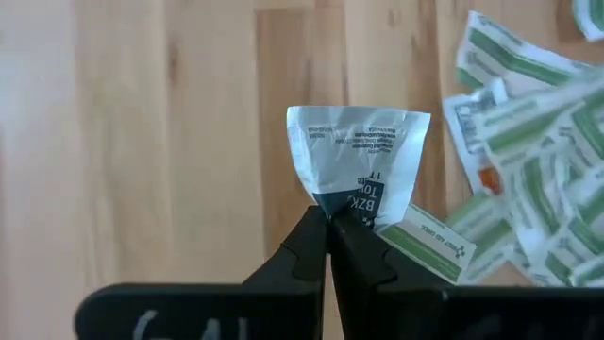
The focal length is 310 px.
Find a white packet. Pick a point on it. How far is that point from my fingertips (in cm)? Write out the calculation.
Where the fingertips would meet: at (332, 226), depth ~ 11.0 cm
White packet: at (355, 143), depth ~ 9.8 cm
Forward = object depth - fingertip depth = 9.8 - 11.0 = -1.2 cm
Right of the fingertips ~ 0.6 cm
Down from the fingertips ~ -2.8 cm
Straight-line distance = sqrt(forward**2 + right**2 + down**2) = sqrt((-1.2)**2 + 0.6**2 + (-2.8)**2) = 3.1 cm
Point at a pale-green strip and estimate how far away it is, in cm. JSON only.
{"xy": [403, 237], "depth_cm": 14.3}
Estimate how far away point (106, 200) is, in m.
0.14
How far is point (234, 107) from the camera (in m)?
0.14
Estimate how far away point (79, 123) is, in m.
0.15
